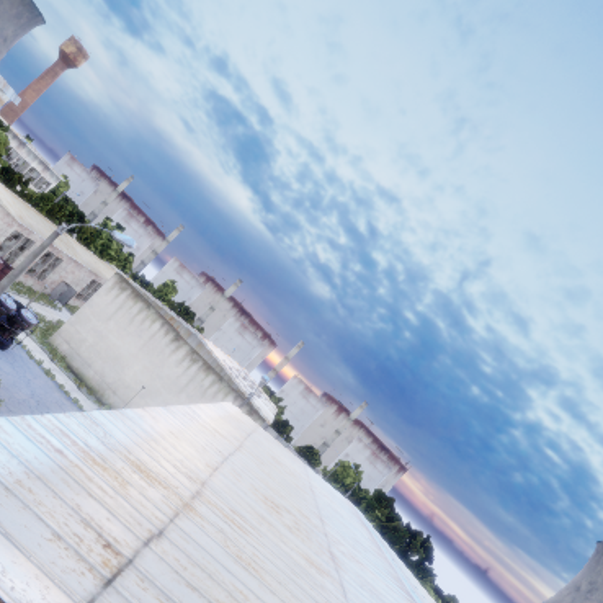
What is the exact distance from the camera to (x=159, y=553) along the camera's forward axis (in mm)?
4082

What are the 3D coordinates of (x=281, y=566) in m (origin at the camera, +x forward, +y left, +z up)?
(6.33, 0.27, -3.33)

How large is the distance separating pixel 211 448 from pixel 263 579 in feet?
15.2

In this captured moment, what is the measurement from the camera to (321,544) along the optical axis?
30.6 feet

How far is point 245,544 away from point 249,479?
389 centimetres

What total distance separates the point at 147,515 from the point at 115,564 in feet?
3.96

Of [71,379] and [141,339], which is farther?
[141,339]

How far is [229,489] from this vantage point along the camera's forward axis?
7.92m

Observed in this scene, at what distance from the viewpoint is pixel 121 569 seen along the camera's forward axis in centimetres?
342

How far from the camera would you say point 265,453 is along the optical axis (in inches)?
611

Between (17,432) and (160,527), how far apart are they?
1541mm

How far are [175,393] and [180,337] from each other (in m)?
4.26

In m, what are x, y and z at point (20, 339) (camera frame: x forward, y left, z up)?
(33.67, 19.14, -2.61)

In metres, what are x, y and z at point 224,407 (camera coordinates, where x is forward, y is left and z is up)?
(18.79, 2.91, -3.96)

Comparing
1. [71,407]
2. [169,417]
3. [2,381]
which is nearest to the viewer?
[169,417]

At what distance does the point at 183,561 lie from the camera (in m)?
4.30

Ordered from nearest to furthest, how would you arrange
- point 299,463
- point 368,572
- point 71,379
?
point 368,572
point 299,463
point 71,379

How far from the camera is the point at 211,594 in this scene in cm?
413

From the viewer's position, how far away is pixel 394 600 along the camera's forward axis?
981 cm

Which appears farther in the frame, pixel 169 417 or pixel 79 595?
pixel 169 417

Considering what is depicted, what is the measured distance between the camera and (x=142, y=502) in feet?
15.7

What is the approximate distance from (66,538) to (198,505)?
291cm

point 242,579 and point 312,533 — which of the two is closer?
point 242,579
